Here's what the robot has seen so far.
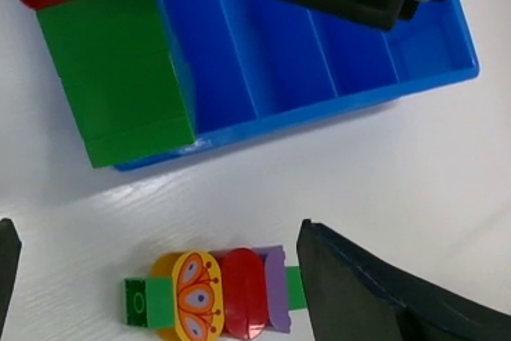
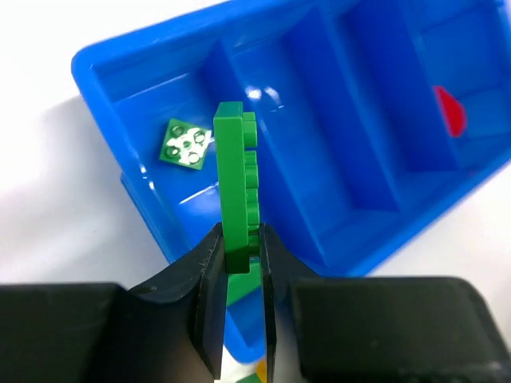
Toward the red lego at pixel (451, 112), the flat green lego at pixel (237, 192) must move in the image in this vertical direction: up.
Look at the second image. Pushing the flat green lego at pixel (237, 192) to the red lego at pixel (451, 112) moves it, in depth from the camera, farther
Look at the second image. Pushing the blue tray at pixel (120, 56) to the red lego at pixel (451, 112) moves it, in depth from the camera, farther
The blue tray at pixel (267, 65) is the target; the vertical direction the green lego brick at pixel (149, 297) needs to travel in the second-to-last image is up.
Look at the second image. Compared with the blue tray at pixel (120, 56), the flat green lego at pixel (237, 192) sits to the right in the photo.
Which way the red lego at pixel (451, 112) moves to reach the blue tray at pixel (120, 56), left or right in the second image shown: left.
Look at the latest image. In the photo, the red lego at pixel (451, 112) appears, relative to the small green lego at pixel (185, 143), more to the right.
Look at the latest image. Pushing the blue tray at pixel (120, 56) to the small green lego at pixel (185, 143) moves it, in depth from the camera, farther
